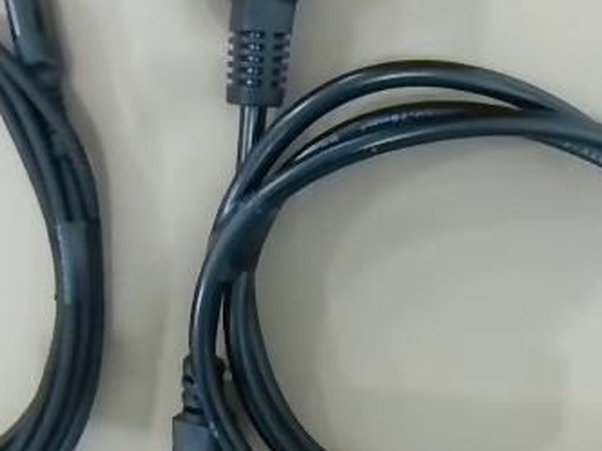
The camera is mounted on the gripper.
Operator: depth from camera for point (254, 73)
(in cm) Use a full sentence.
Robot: From the viewpoint of this photo, point (254, 73) is 15.9 centimetres away.
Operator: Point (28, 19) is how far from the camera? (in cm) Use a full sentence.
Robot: Point (28, 19) sits 15.9 centimetres from the camera.
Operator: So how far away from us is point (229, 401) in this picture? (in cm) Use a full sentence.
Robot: The range from the camera to point (229, 401) is 18.1 centimetres.
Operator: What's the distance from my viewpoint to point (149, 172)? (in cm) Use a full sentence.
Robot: The scene depth at point (149, 172) is 17.6 centimetres.
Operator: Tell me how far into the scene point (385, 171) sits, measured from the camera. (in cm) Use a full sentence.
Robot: Measured from the camera, point (385, 171) is 17.3 centimetres away.
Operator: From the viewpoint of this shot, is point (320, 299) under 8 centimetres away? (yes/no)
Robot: No.
